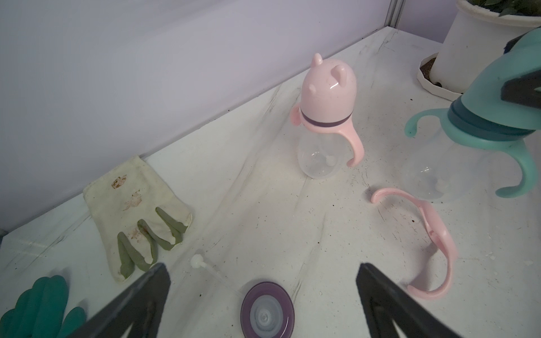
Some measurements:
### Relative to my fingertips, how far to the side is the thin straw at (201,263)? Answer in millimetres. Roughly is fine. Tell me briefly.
Just about 97 mm to the left.

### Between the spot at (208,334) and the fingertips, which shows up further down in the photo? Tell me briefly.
The spot at (208,334) is further down in the photo.

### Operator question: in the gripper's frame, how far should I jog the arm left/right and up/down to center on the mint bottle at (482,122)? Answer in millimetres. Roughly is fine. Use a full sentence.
Move the gripper 213 mm to the right and 40 mm up.

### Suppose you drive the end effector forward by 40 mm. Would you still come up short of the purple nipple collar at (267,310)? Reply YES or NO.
YES.

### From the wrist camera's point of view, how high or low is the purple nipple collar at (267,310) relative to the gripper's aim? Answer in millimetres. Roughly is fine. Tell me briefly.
Shift 160 mm down to line up.

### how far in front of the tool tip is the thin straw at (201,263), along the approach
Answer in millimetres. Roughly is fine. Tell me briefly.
Estimated 132 mm.

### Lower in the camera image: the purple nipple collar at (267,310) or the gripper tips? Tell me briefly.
In the camera image, the purple nipple collar at (267,310) appears lower than the gripper tips.

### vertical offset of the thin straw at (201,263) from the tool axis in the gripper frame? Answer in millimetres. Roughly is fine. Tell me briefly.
Move the gripper 165 mm down.

